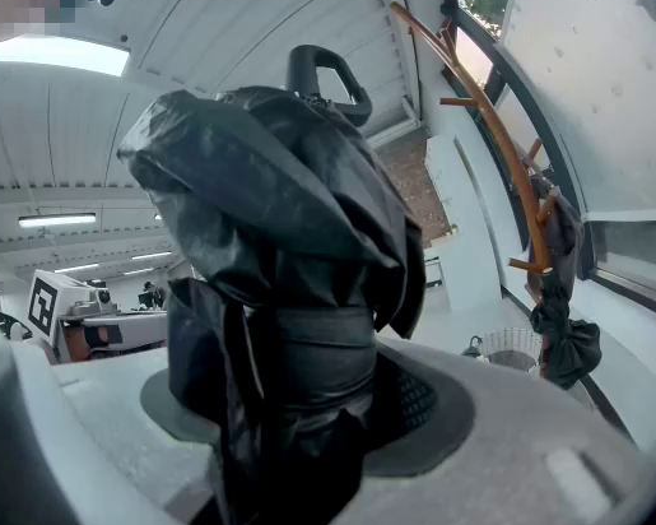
Query: I'm trying to figure out how much farther back the surface at (464,194) is than the surface at (288,189). Any idea? A rough figure will do.
Result: 1669 mm
Query: Could you figure out which of the folded umbrella at (273,214) and the surface at (326,84) is farther away?
Result: The surface at (326,84)
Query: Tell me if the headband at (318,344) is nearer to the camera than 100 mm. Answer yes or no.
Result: I can't tell, because I don't see any headband.
